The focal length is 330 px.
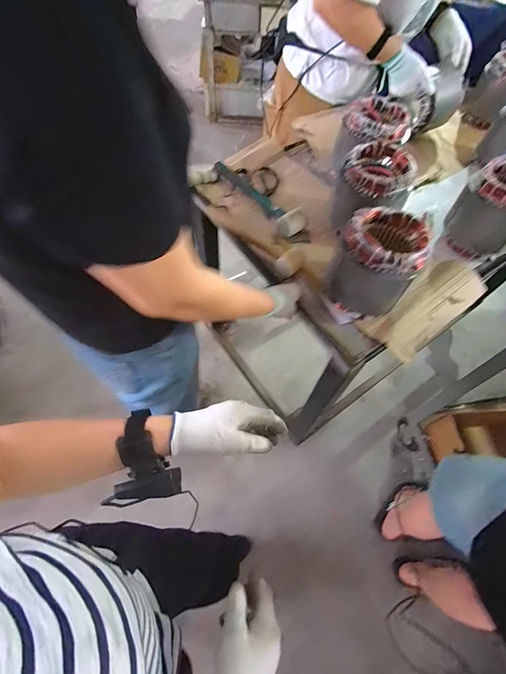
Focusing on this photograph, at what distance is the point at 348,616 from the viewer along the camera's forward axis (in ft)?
3.65

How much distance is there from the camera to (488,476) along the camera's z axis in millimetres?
567

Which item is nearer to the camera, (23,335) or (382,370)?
(382,370)

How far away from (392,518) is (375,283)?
1006mm

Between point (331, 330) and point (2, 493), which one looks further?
point (331, 330)

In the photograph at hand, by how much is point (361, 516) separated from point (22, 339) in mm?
1719

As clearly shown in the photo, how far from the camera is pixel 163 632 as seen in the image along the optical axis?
1.299 ft

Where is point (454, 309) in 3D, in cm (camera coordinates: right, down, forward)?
(41.0, -5.7, 66.9)

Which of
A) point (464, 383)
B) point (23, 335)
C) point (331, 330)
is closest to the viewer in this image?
point (331, 330)

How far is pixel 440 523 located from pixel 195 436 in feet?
1.81

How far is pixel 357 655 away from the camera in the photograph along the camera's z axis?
1.07 metres

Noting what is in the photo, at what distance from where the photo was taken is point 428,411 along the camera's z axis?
1188mm

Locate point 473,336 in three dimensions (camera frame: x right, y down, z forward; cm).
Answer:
(120.9, -0.1, 180.1)

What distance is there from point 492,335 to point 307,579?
1499 mm

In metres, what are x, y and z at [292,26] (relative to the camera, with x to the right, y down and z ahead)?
(0.124, -0.968, 1.026)

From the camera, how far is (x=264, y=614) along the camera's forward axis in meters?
0.35

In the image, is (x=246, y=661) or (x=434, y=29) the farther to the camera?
(x=434, y=29)

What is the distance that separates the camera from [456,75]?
94.2 centimetres

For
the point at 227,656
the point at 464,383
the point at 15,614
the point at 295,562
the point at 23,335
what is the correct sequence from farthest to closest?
the point at 23,335
the point at 295,562
the point at 464,383
the point at 227,656
the point at 15,614

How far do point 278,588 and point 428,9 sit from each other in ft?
6.25

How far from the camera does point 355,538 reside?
1.24 metres

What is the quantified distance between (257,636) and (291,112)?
1.39 m

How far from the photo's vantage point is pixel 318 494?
1396mm
